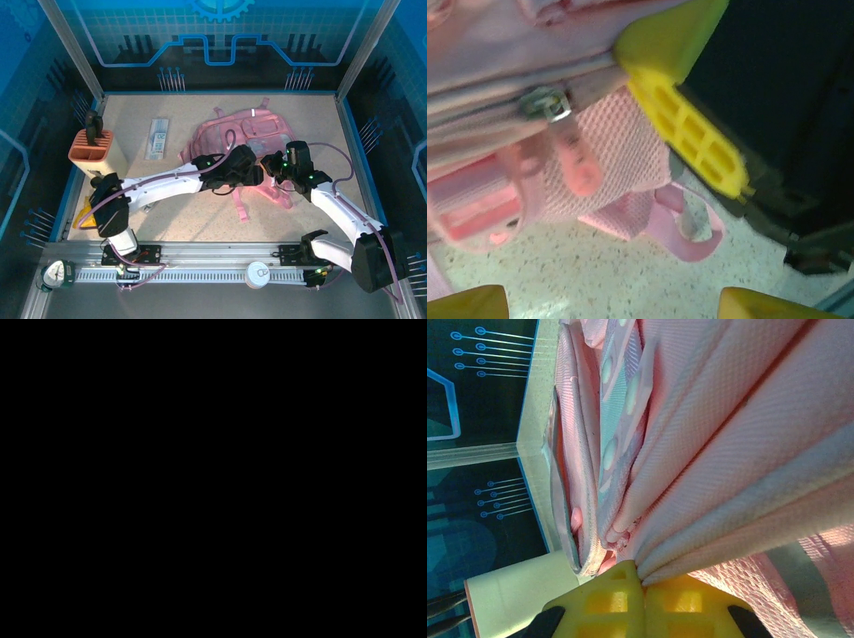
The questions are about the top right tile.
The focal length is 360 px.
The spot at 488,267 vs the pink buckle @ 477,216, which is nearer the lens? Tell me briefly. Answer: The pink buckle @ 477,216 is in front.
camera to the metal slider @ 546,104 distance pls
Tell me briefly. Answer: The metal slider @ 546,104 sits about 11.4 cm away.
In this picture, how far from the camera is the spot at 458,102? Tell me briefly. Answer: 11.0 cm.
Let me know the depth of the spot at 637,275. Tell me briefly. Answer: The depth is 28.3 cm.
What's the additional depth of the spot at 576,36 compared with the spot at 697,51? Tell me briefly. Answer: The gap is 2.2 cm.
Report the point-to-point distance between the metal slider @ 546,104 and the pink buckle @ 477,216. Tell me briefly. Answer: It's about 4.7 cm.
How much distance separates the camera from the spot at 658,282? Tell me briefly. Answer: Close to 29.4 cm.
